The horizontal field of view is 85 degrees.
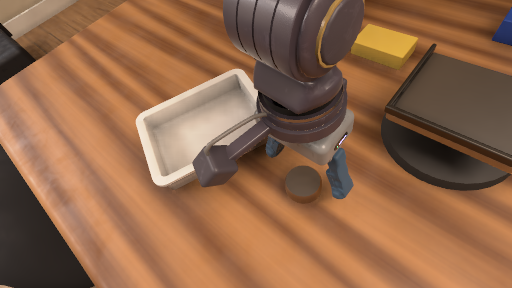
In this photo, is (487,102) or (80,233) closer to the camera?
(487,102)

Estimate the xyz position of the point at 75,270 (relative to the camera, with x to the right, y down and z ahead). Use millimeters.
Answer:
(-564, 396, 871)

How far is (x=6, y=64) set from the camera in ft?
5.267

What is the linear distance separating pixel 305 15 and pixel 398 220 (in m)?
0.261

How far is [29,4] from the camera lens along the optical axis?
2241 millimetres

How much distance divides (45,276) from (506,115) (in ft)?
3.641

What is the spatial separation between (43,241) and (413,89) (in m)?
1.027

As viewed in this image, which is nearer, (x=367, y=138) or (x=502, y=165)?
(x=502, y=165)

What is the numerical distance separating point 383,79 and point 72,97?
21.22 inches

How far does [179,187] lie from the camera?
0.367 m

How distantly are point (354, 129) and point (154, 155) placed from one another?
26.7 cm

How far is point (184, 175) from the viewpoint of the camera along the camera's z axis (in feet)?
1.113

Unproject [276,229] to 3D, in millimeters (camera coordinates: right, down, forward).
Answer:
(23, 98, 318)

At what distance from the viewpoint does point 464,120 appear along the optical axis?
27.1 cm

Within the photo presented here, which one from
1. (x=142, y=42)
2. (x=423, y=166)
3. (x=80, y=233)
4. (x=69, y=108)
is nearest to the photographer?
(x=423, y=166)

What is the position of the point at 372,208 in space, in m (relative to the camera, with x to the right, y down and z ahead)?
(0.131, 0.072, 0.313)

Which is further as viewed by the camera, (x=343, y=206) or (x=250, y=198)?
(x=250, y=198)

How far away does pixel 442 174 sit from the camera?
30.6 centimetres

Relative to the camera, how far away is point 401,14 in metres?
0.483

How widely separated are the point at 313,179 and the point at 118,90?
38.9 centimetres

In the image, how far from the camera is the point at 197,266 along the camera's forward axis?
311 mm

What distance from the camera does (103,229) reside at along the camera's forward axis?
1.171 ft

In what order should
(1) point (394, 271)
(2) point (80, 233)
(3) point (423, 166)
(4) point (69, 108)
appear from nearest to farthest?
(1) point (394, 271)
(3) point (423, 166)
(2) point (80, 233)
(4) point (69, 108)
